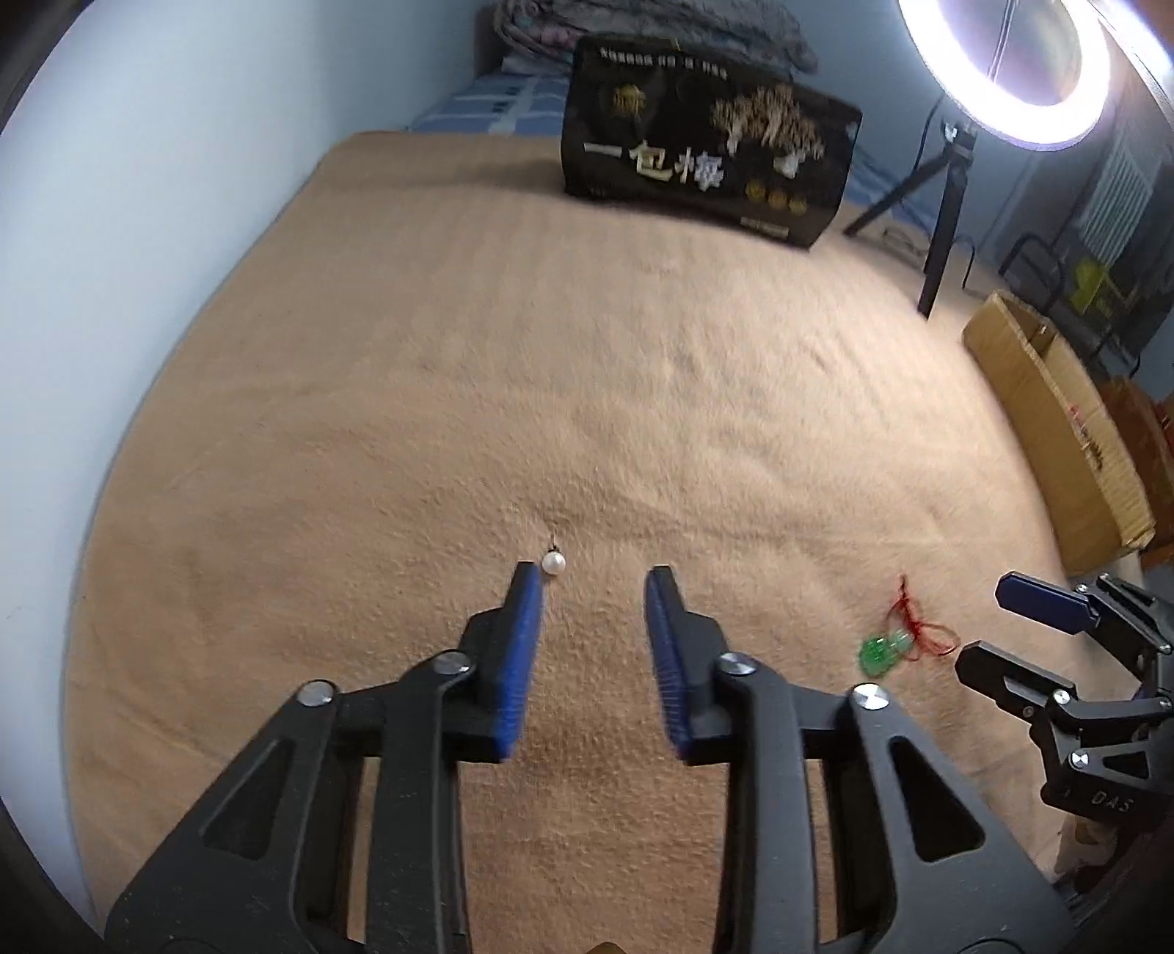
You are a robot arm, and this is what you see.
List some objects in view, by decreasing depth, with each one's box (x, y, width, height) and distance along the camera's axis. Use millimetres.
black printed box: [561, 35, 300, 212]; 274 mm
red string: [886, 574, 74, 86]; 167 mm
white pearl bead: [541, 549, 25, 27]; 164 mm
green pendant: [858, 628, 56, 50]; 156 mm

